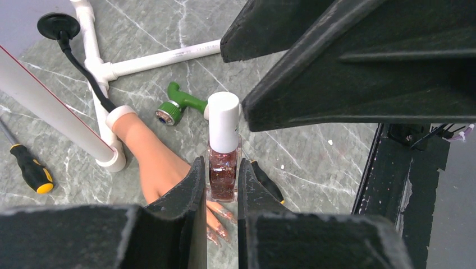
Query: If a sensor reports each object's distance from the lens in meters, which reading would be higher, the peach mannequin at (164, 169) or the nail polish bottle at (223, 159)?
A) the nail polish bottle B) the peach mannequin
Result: B
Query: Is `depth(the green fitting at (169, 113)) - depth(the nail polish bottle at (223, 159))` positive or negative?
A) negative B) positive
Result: B
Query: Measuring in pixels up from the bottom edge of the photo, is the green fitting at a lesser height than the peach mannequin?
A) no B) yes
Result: A
